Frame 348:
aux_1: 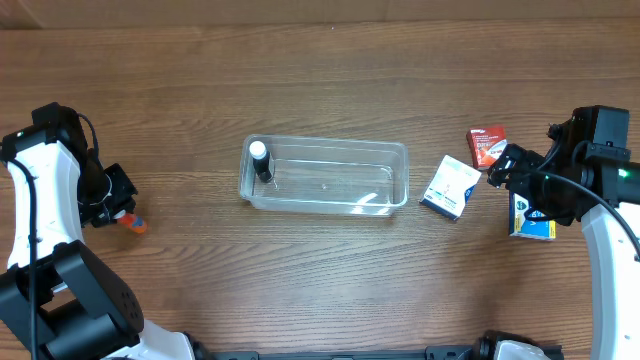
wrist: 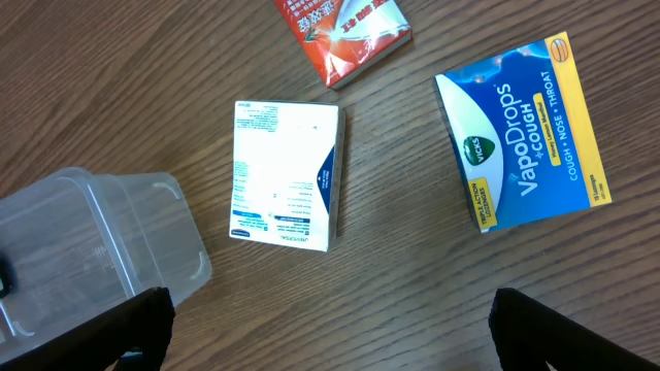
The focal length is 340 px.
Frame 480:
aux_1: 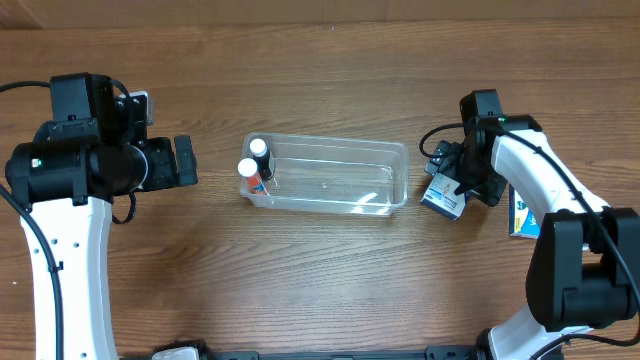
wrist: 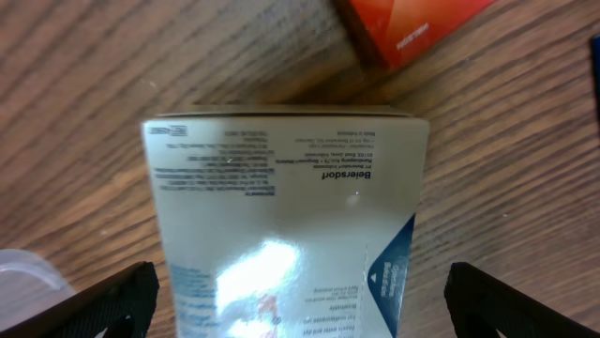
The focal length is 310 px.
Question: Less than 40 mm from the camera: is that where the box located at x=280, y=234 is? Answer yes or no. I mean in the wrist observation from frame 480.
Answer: no

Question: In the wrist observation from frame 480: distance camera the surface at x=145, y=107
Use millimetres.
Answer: 120

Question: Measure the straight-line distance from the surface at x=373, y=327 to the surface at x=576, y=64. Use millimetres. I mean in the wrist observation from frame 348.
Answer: 250

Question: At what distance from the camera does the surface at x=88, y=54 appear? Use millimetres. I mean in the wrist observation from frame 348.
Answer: 326

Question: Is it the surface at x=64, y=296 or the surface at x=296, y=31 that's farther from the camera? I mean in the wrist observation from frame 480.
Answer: surface at x=64, y=296

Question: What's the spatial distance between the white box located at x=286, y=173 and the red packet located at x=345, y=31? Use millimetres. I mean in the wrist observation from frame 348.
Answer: 110

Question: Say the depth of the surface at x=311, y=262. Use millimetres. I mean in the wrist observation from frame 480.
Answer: 97

